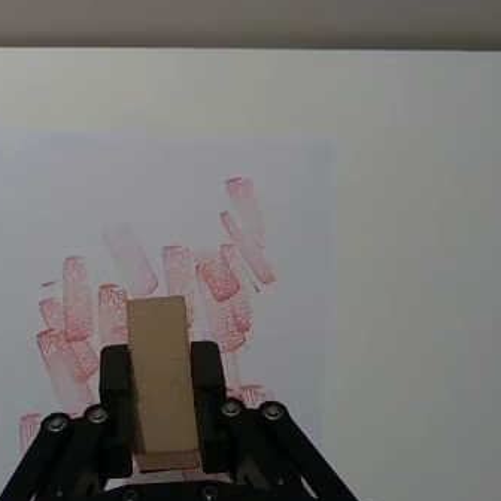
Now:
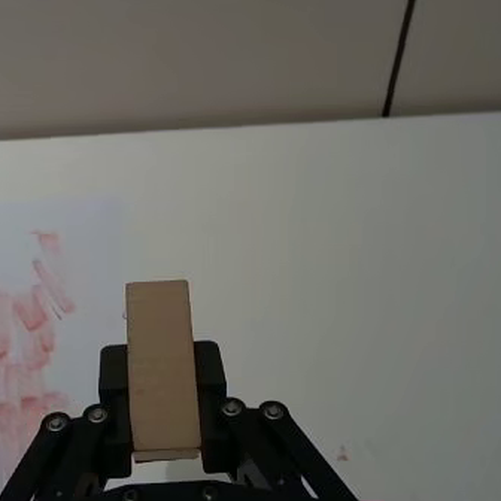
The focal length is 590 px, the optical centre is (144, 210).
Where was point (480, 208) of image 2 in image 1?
out of view
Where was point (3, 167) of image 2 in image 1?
[180, 98]
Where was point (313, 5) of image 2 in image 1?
out of view
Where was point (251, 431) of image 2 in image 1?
on the gripper
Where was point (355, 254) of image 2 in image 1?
out of view
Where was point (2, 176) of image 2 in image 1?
[178, 109]
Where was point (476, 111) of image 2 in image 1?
out of view
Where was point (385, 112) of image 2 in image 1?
out of view
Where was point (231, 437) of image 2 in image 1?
on the gripper
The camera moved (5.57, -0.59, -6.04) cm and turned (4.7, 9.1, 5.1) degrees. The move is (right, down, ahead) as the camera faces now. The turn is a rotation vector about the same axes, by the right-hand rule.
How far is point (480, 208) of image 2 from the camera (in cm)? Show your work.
Same point in image 1: out of view, so can't triangulate
Depth by eye: about 32.0 cm
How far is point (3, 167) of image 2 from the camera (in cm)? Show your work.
Same point in image 1: (180, 98)
Lens distortion: small
Corrected for the turn = (180, 98) rotated by (-4.7, -9.1, -5.1) degrees = (78, 149)
Shift in x = 78 - 3 = 75 px
Pixels from centre = 78 - 144 = -66 px
Depth = (focal length * move right - pixels from centre * move ahead) / shift = (590 * 5.57 - (-66) * (-6.04)) / 75 = (3286.3 - 398.64) / 75 = 2887.66 / 75 = 38.5 cm
